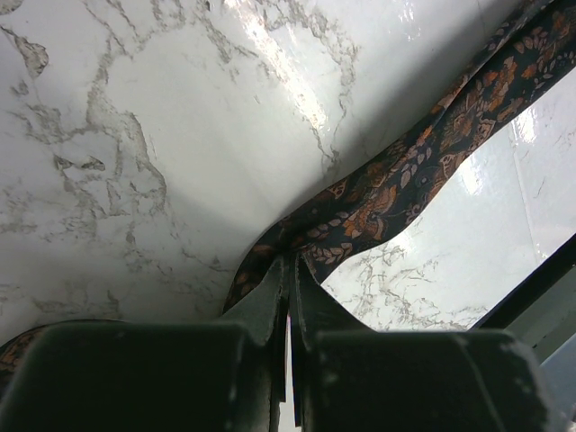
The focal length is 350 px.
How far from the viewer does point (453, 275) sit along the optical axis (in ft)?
0.715

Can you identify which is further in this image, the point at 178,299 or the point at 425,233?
the point at 425,233

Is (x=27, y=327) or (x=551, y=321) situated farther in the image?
(x=551, y=321)

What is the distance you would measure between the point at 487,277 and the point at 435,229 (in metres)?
0.081

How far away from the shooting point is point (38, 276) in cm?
11.5

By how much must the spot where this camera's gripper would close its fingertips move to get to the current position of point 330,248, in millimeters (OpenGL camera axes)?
(18, 5, -3)

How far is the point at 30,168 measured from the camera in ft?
0.327

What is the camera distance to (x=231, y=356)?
33 millimetres

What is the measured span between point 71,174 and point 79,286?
42mm

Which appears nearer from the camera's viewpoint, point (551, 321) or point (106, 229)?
point (106, 229)

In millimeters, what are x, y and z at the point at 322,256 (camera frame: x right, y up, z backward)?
(13, -17, -152)

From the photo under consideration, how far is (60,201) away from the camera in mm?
107

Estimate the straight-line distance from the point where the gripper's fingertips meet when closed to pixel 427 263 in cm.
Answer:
9.4

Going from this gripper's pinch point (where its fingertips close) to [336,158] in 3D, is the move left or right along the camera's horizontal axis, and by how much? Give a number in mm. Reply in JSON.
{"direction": "right", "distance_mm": 19}

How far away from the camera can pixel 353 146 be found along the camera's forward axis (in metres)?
0.142

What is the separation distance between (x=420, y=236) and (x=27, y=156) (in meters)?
0.169

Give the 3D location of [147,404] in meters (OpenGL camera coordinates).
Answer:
(-0.012, -0.016, -0.030)

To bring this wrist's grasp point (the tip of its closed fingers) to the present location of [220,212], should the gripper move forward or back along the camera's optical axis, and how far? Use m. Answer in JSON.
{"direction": "back", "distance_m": 0.018}

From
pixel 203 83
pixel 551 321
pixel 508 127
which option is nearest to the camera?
pixel 203 83

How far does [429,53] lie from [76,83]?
12.3cm

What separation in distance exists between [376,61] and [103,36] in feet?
0.292

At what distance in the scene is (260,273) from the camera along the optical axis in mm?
147

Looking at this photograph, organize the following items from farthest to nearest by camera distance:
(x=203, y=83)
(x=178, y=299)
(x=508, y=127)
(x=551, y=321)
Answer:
1. (x=551, y=321)
2. (x=508, y=127)
3. (x=178, y=299)
4. (x=203, y=83)

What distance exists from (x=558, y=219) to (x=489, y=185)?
3.64 inches

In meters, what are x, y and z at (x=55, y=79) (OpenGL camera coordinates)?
(-0.063, 0.037, -0.093)

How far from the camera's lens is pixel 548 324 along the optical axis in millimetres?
312

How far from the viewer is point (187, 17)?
98 millimetres
